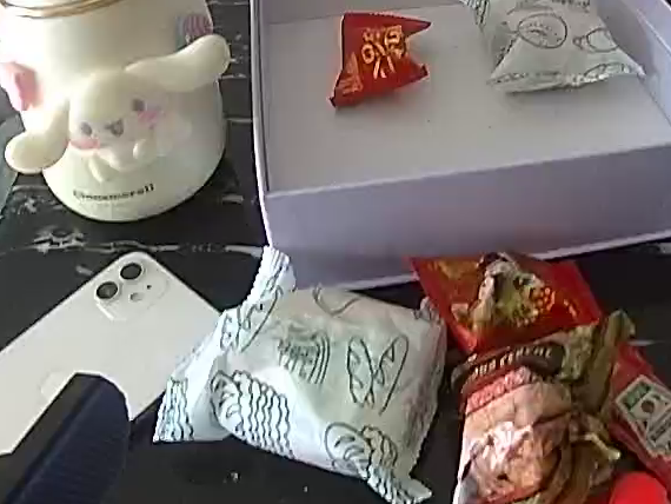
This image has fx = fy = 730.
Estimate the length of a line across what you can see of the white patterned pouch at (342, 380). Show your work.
Actual size ≈ 8.3 cm
Edges: (203, 341), (436, 407)
Size in the image = √((436 − 203)² + (407 − 341)²) = 242 px
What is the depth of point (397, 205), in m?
0.278
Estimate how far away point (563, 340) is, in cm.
22.9
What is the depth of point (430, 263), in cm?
28.6
